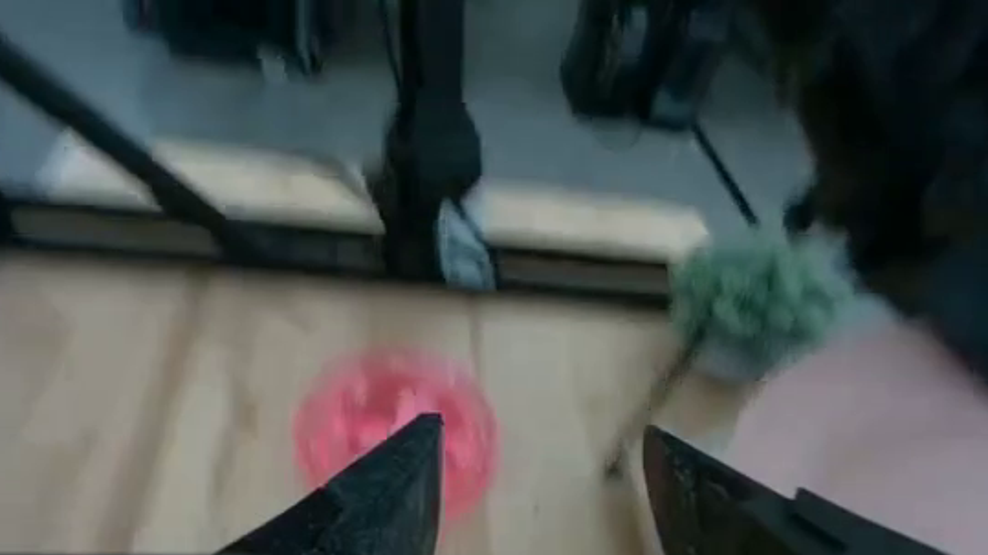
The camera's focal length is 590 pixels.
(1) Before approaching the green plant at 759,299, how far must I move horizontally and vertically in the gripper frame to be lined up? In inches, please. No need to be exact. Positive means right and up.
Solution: 9, -3
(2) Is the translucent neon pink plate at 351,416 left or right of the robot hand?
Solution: left
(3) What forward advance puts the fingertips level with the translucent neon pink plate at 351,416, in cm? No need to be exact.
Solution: 32
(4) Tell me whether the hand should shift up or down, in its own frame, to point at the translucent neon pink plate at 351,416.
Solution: down
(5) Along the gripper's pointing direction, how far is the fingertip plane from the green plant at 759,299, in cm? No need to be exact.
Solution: 36
